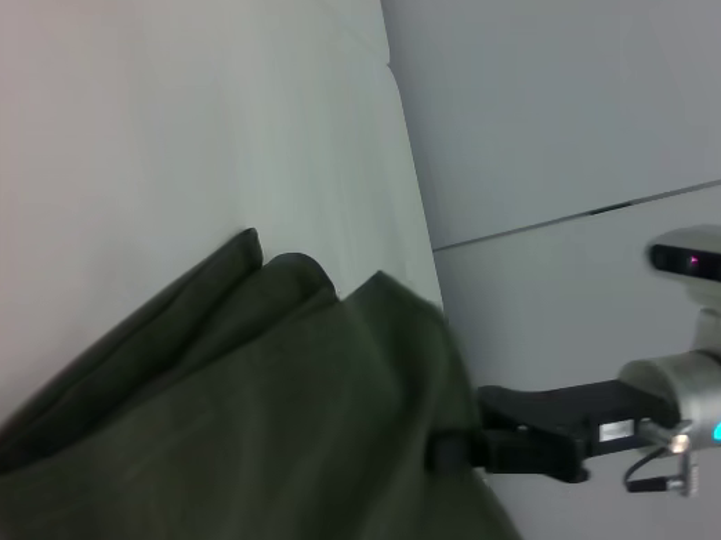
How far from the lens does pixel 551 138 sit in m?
0.876

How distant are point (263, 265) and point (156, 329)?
12.6cm

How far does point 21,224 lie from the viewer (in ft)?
1.024

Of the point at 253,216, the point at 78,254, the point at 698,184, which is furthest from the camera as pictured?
the point at 698,184

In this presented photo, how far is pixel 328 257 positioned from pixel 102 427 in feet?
0.996

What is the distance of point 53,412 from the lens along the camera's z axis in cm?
30.0

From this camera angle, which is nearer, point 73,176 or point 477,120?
point 73,176

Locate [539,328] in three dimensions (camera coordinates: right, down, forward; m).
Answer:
(0.186, 0.060, 0.874)

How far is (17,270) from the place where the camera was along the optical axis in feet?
1.001

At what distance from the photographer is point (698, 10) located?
828mm

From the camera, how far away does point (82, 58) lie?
1.219 feet

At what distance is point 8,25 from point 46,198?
0.069 meters

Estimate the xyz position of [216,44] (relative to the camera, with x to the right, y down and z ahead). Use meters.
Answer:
(-0.086, -0.134, 0.504)

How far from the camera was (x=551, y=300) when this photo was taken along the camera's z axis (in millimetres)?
870

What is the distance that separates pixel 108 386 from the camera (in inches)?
12.99

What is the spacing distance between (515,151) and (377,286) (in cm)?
31.8

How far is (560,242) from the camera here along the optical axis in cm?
86.9

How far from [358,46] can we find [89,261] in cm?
51.7

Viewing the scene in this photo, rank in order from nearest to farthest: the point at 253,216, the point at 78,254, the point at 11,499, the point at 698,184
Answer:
the point at 11,499 < the point at 78,254 < the point at 253,216 < the point at 698,184

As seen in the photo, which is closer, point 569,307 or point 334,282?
point 334,282

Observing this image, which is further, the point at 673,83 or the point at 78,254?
the point at 673,83

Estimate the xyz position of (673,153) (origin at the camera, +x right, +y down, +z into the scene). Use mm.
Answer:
(309, -115, 832)
